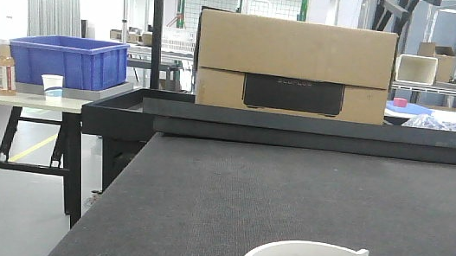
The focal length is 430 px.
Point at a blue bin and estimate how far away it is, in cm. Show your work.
Pixel: (68, 61)
Edges: (12, 56), (126, 68)
Size in pixels = √((126 − 12)² + (68 − 56)²) = 115 px
Actual size ≈ 43.6 cm
Distance from the camera = focal length × actual size ÷ size in pixels = 430 × 43.6 ÷ 115 = 163.0 cm
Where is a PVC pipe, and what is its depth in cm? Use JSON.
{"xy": [302, 251], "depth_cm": 48.3}
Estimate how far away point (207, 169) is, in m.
0.784
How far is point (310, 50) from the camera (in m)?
0.979
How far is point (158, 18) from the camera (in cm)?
183.5
